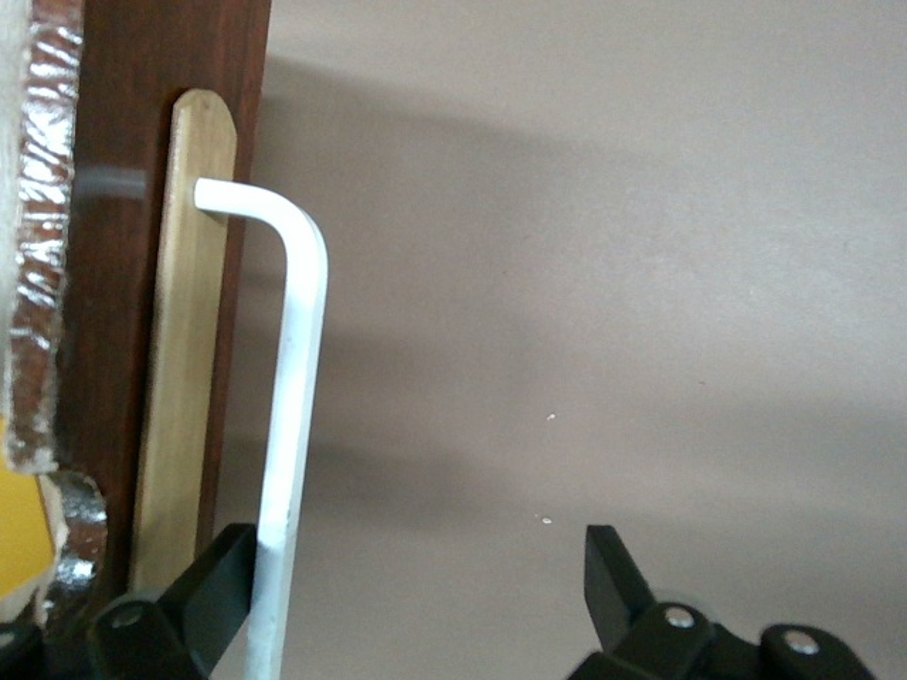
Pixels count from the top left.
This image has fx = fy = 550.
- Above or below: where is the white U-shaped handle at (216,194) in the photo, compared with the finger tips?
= Above.
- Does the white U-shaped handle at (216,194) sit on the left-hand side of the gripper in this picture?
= Yes.
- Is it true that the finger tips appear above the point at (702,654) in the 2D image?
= Yes.
